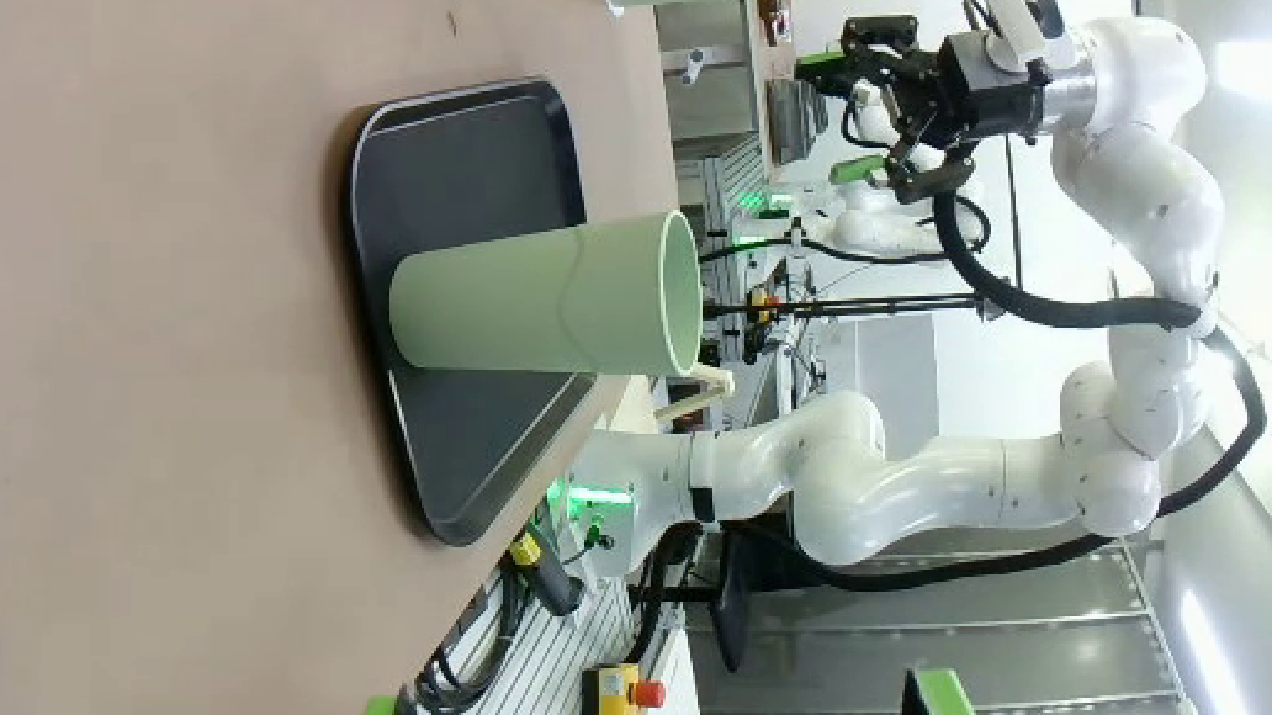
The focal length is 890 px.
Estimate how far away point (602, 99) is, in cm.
86.3
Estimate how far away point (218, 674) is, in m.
0.320
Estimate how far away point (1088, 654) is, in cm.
369.6
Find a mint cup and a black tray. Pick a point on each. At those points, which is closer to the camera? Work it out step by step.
Mint cup: pixel (602, 299), depth ≈ 41.8 cm
Black tray: pixel (477, 163), depth ≈ 59.1 cm
Depths: 41.8 < 59.1
Answer: mint cup
